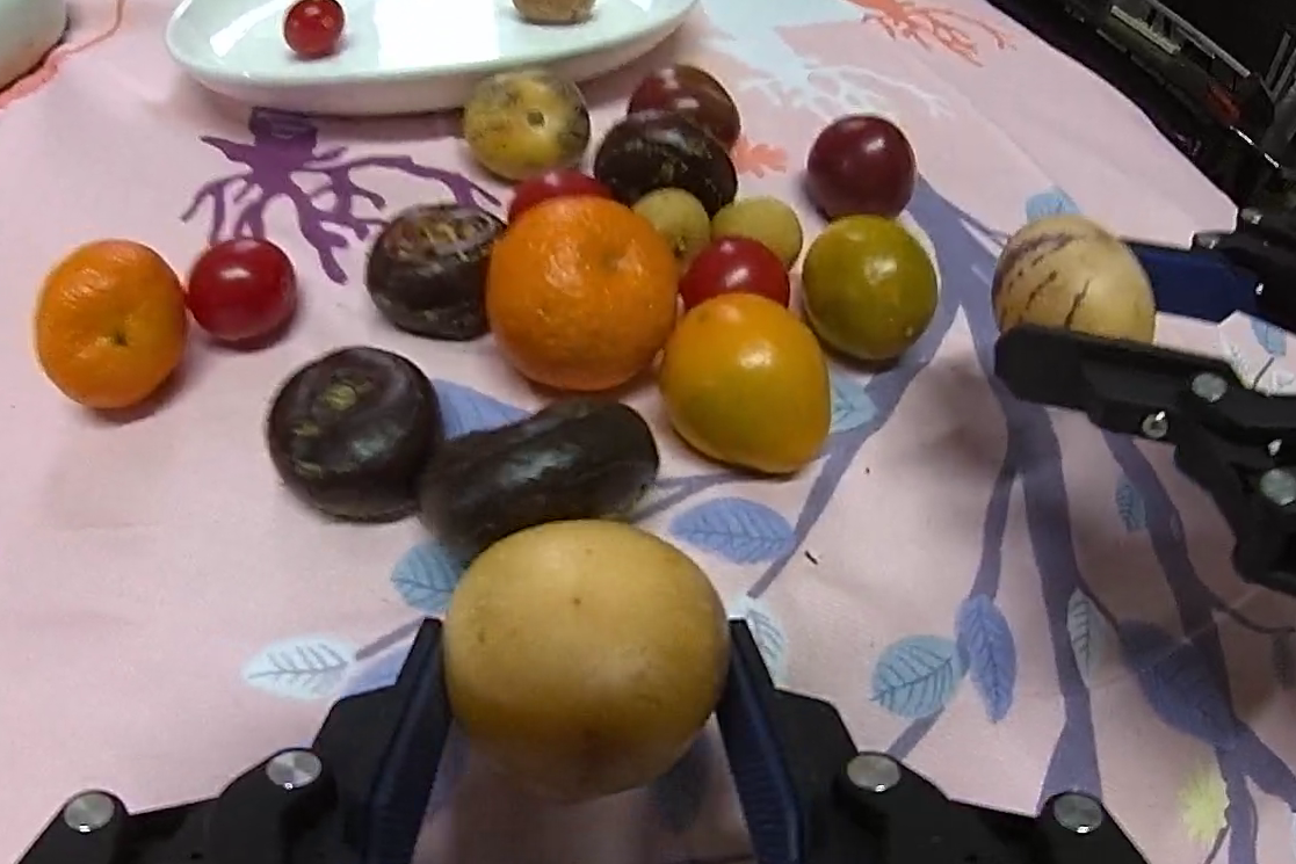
If the cherry tomato near (312, 26) were knocked straight sideways toward the farther of the photo's left and right edges, which edge would it head for, right or left?
Answer:
right
Shove the cherry tomato near (312, 26) toward the round yellow-brown fruit near (588, 652): does it go right or left in this picture?
Answer:
right
